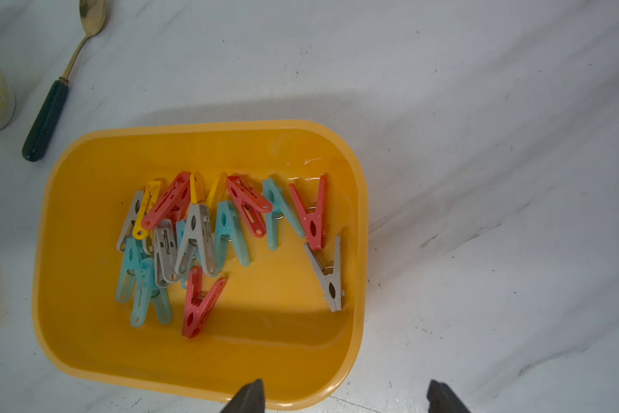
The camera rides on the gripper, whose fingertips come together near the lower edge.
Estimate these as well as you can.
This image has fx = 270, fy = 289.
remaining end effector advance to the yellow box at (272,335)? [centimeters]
It's 11.1cm.
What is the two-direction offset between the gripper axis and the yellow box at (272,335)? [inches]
Go 2.5in to the left and 3.1in down.
